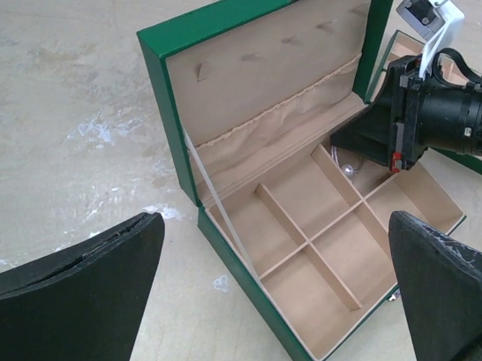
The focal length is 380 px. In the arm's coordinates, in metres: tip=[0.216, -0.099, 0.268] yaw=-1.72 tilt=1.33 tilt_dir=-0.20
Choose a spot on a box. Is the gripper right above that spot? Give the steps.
Box: at (261, 60)
Going straight down, the gripper lands at: (226, 303)
Error right in the image ≈ 0.002 m
Error up in the image ≈ 0.163 m
Image right, in the arm's axes = (cos(yaw), sin(yaw)) = (cos(-1.72), sin(-1.72)) = (-0.149, -0.989)
Image up, in the arm's axes = (-sin(yaw), cos(yaw)) = (0.989, -0.149)
Move = error right · image right + error up · image up = 0.002 · (-0.149, -0.989) + 0.163 · (0.989, -0.149) = (0.161, -0.026) m
Goal = tip + move = (0.216, -0.099) + (0.161, -0.026) = (0.377, -0.125) m
Length of the move = √(0.161² + (-0.026)²) = 0.163 m
Lined up (within 0.02 m)? 0.163 ≥ 0.02, so no
